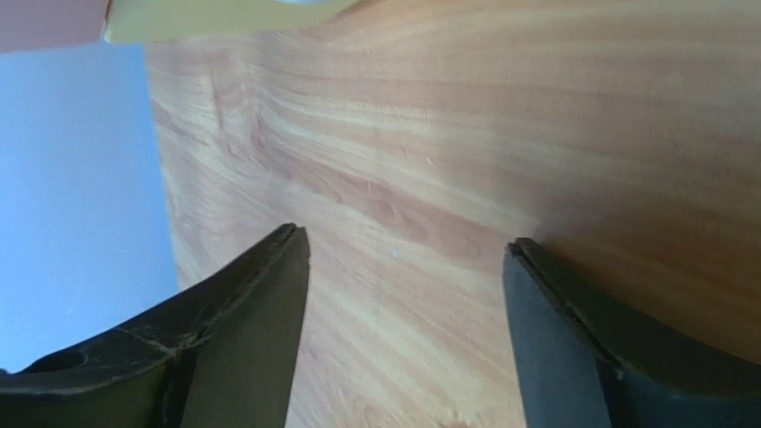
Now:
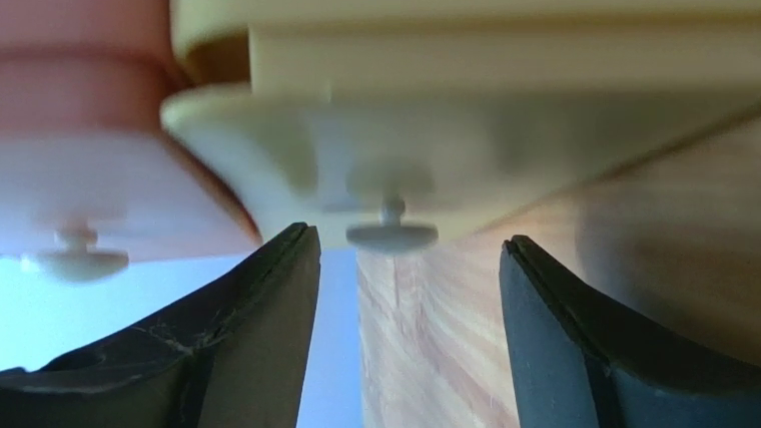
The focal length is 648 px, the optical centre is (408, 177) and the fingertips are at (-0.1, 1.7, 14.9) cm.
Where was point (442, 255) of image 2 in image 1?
[288, 53]
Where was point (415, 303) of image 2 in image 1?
[248, 117]
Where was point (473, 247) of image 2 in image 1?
[339, 32]
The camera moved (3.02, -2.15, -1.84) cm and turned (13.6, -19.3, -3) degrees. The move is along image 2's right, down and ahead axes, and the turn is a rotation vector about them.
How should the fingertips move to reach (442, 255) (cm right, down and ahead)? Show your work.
Same point in image 1: (288, 53)
Lens distortion: small
With the camera's turn undone = (288, 53) rotated by (-13.6, 19.3, 3) degrees = (512, 210)
Parallax in x = 512 − 442 = 70 px
Pixels from centre = 512 − 408 = 104 px
Depth = (focal length × move right − pixels from centre × move ahead) / parallax = (648 × 3.02 − 104 × (-1.84)) / 70 = (1956.96 − (-191.36)) / 70 = 2148.32 / 70 = 30.7 cm
Right of the camera = (x − centre x) × depth / focal length = (442 − 408) × 30.7 / 648 = 1.6 cm
Down from the camera = (y − centre y) × depth / focal length = (255 − 177) × 30.7 / 648 = 3.7 cm
From the fingertips = (right, down, depth) − fingertips = (1.6, 3.7, 30.7) − (-0.1, 1.7, 14.9) = (1.7, 2.0, 15.8) cm
Between the fingers? no
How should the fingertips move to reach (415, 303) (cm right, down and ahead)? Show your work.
Same point in image 1: (248, 117)
Lens distortion: small
With the camera's turn undone = (248, 117) rotated by (-13.6, 19.3, 3) degrees = (469, 270)
Parallax in x = 469 − 415 = 54 px
Pixels from centre = 469 − 408 = 61 px
Depth = (focal length × move right − pixels from centre × move ahead) / parallax = (648 × 3.02 − 61 × (-1.84)) / 54 = (1956.96 − (-112.24)) / 54 = 2069.2 / 54 = 38.3 cm
Right of the camera = (x − centre x) × depth / focal length = (415 − 408) × 38.3 / 648 = 0.4 cm
Down from the camera = (y − centre y) × depth / focal length = (303 − 177) × 38.3 / 648 = 7.4 cm
From the fingertips = (right, down, depth) − fingertips = (0.4, 7.4, 38.3) − (-0.1, 1.7, 14.9) = (0.5, 5.7, 23.4) cm
Between the fingers? no
